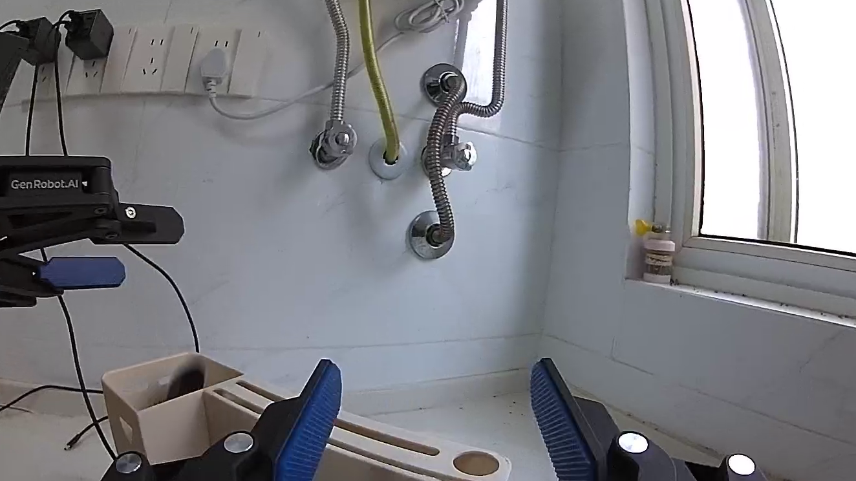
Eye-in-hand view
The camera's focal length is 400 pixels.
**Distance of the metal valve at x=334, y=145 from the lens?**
~0.404 m.

